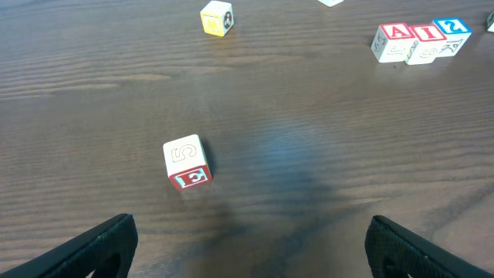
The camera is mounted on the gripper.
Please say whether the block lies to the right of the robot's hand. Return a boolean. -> True
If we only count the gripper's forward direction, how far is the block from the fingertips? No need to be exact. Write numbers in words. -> Two hundred fourteen millimetres.
